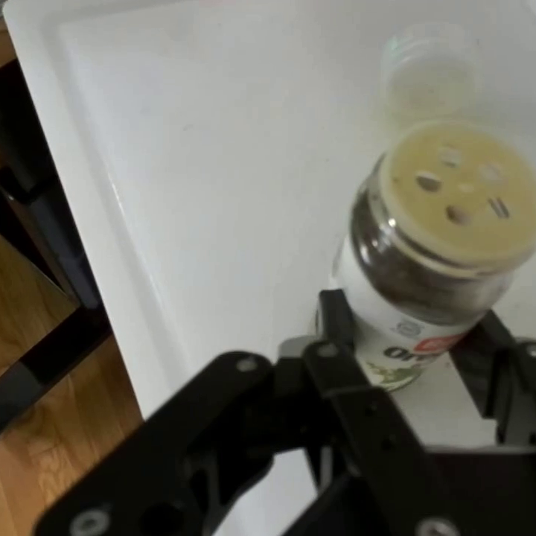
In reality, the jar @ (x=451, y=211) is 58 mm wide.
